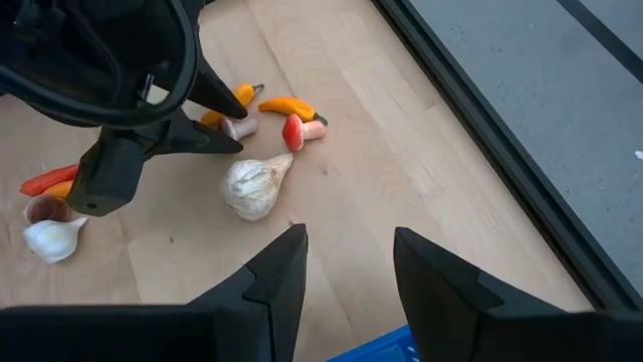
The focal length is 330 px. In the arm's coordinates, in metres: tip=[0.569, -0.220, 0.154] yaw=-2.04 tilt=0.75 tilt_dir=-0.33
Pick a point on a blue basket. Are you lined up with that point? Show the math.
Blue basket: pixel (392, 348)
Going straight down, the gripper lands at: (363, 278)
Error right in the image ~ 0.015 m
Error up in the image ~ -0.044 m
Image right, in the arm's axes = (cos(yaw), sin(yaw)) = (cos(-2.04), sin(-2.04)) = (-0.452, -0.892)
Image up, in the arm's axes = (-sin(yaw), cos(yaw)) = (0.892, -0.452)
Move = error right * image right + error up * image up = 0.015 * (-0.452, -0.892) + (-0.044) * (0.892, -0.452) = (-0.046, 0.007) m
Target = tip + move = (0.569, -0.220) + (-0.046, 0.007) = (0.523, -0.213) m
Distance to move = sqrt((-0.046)**2 + 0.007**2) = 0.047 m
Lined up (within 0.02 m)? 0.047 >= 0.02, so no
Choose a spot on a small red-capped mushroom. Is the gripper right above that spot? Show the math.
Small red-capped mushroom: pixel (297, 131)
Going straight down, the gripper lands at: (363, 278)
Error right in the image ~ -0.048 m
Error up in the image ~ 0.112 m
Image right, in the arm's axes = (cos(yaw), sin(yaw)) = (cos(-2.04), sin(-2.04)) = (-0.452, -0.892)
Image up, in the arm's axes = (-sin(yaw), cos(yaw)) = (0.892, -0.452)
Move = error right * image right + error up * image up = -0.048 * (-0.452, -0.892) + 0.112 * (0.892, -0.452) = (0.122, -0.008) m
Target = tip + move = (0.569, -0.220) + (0.122, -0.008) = (0.691, -0.228) m
Distance to move = sqrt(0.122**2 + (-0.008)**2) = 0.122 m
Lined up (within 0.02 m)? 0.122 >= 0.02, so no
